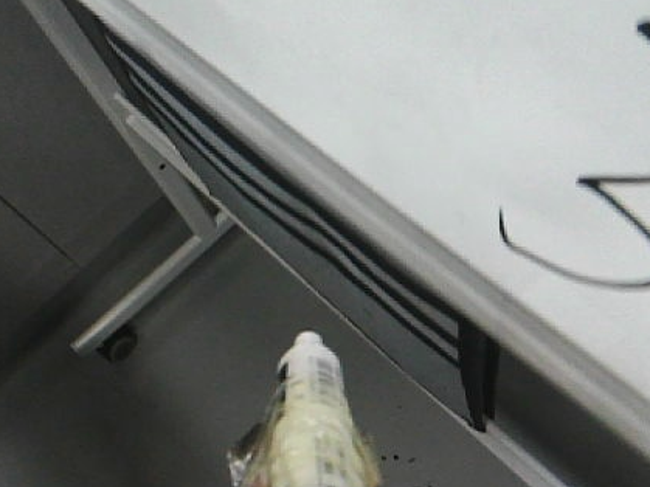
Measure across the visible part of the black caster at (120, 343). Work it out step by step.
Actual size ≈ 6.6 cm
Edges: (105, 358), (134, 330)
Apparent size = √((134 - 105)² + (358 - 330)²) = 40 px
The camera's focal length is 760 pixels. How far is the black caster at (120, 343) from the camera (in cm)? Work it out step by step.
Distance from the camera = focal length × actual size / apparent size = 760 × 6.6 / 40 = 125.4 cm
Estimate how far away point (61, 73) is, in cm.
91.5
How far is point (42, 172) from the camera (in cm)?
102.1
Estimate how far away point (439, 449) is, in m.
1.103
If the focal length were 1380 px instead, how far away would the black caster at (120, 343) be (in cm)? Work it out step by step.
Distance from the camera = focal length × actual size / apparent size = 1380 × 6.6 / 40 = 227.7 cm
